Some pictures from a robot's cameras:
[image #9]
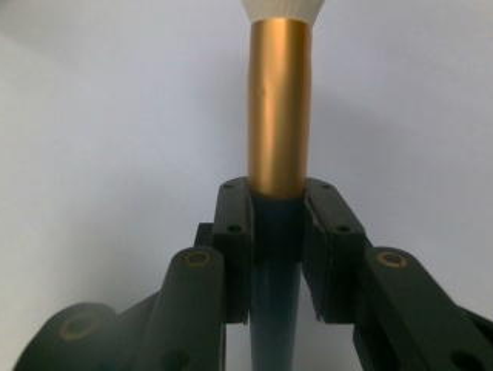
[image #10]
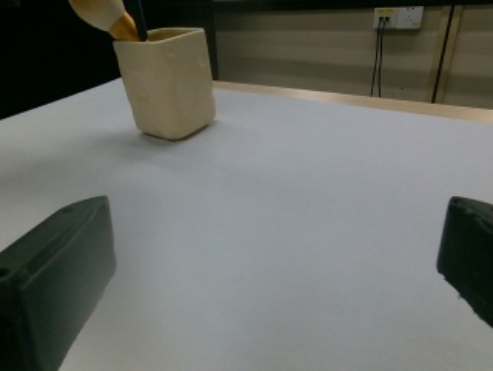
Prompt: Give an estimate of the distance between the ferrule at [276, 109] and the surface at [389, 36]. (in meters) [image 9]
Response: 0.119

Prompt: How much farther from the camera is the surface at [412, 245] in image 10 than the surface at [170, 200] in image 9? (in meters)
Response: 0.053

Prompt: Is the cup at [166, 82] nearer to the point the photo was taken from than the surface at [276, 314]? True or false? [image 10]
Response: false

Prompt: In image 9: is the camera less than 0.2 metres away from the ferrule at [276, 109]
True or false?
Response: true

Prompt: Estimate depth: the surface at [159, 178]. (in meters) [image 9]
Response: 0.163

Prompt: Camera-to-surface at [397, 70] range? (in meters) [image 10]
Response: 1.363

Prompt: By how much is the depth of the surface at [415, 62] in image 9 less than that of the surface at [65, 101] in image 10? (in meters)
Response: 0.418

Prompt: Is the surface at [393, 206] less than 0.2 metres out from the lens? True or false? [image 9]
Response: true

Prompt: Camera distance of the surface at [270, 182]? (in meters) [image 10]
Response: 0.292

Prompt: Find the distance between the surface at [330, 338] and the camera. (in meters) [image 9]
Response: 0.144

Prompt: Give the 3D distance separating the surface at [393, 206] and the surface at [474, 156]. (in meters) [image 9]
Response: 0.042

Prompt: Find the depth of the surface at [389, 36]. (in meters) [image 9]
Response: 0.161

